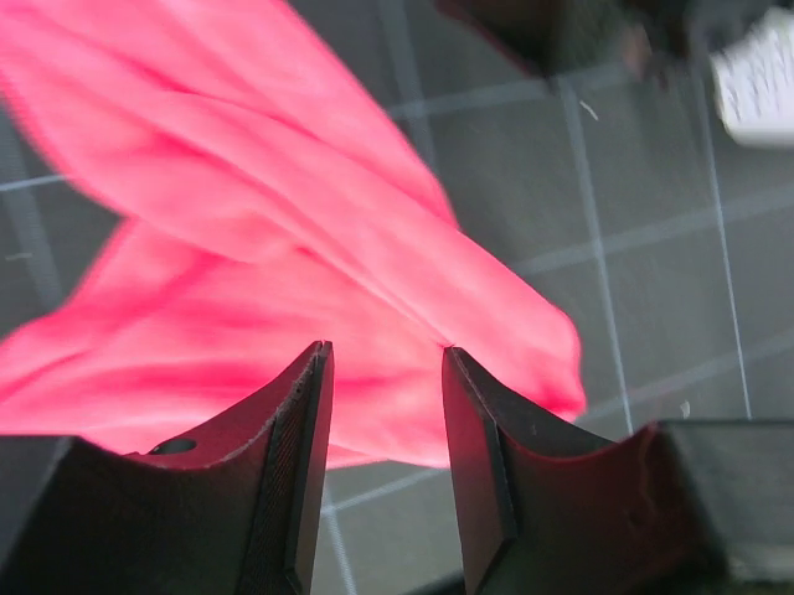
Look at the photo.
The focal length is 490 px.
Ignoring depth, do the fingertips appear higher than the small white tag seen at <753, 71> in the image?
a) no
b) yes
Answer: a
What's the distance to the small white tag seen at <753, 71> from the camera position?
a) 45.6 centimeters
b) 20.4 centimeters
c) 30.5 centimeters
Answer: c
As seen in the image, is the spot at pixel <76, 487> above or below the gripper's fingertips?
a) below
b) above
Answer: a
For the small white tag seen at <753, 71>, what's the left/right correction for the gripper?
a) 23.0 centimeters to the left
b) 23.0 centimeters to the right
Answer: b
